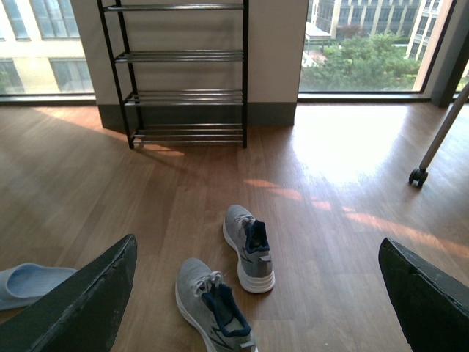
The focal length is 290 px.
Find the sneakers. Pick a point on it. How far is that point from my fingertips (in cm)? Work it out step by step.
Where the fingertips would meet: pixel (257, 245), depth ≈ 10.0 cm
Sneakers: pixel (249, 247), depth ≈ 64.4 cm
Forward = object depth - fingertip depth = 64.4 - 10.0 = 54.4 cm
Right of the fingertips ≈ 2.5 cm
Down from the fingertips ≈ 12.7 cm
Distance = √(forward² + right² + down²) = √(54.4² + 2.5² + 12.7²) = 55.9 cm
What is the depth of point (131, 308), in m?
0.627
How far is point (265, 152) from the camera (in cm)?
119.7
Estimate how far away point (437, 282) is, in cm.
7.5
